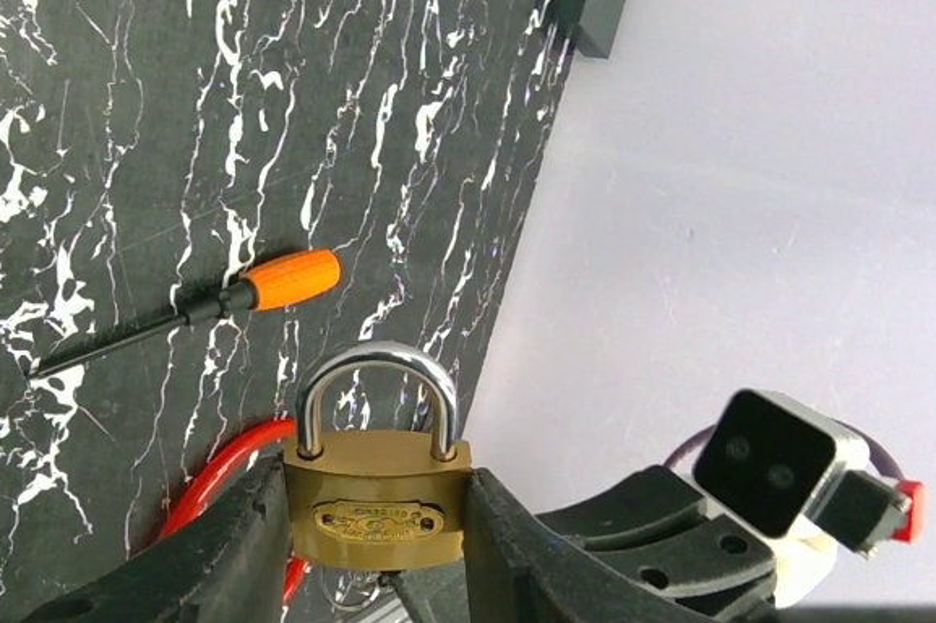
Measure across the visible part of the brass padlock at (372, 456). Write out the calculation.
Actual size ≈ 3.5 cm
Edges: (284, 456), (469, 456)
Size in pixels = 469 − 284 = 185 px
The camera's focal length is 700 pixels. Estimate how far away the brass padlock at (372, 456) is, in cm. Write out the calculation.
Depth = focal length × actual size ÷ size in pixels = 700 × 3.5 ÷ 185 = 13.2 cm
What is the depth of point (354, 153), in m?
0.433
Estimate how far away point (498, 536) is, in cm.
10.1
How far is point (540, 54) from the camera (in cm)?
60.5
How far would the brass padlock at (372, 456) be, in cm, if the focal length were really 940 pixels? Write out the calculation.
Depth = focal length × actual size ÷ size in pixels = 940 × 3.5 ÷ 185 = 17.8 cm
